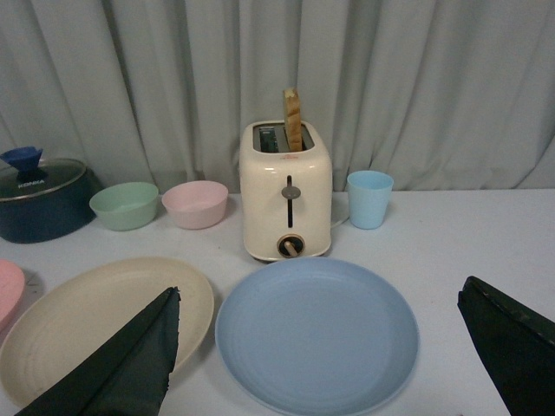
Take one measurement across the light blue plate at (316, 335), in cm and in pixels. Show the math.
Physical size ≈ 21.7 cm
Edge pixels: (216, 336), (418, 336)
Apparent size = 418 − 216 = 202 px
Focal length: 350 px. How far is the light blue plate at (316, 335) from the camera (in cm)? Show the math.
Depth = focal length × physical size ÷ apparent size = 350 × 21.7 ÷ 202 = 37.6 cm
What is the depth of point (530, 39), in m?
0.544
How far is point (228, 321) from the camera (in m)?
0.401
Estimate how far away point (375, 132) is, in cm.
63.1
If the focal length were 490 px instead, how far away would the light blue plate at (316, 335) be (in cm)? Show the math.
Depth = focal length × physical size ÷ apparent size = 490 × 21.7 ÷ 202 = 52.6 cm
